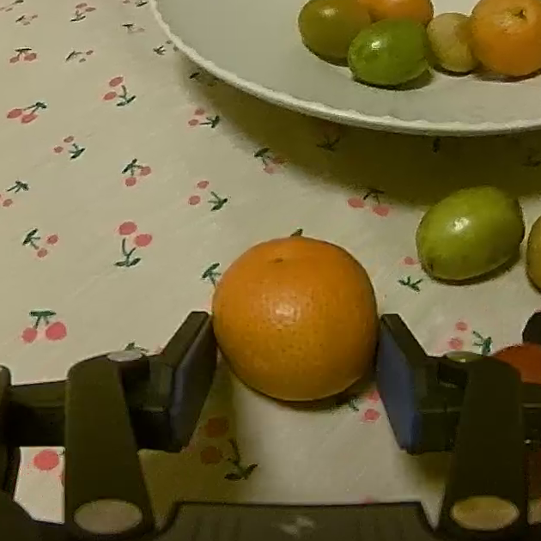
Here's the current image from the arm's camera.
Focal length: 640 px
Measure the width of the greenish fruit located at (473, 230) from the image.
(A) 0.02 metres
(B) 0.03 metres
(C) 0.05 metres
B
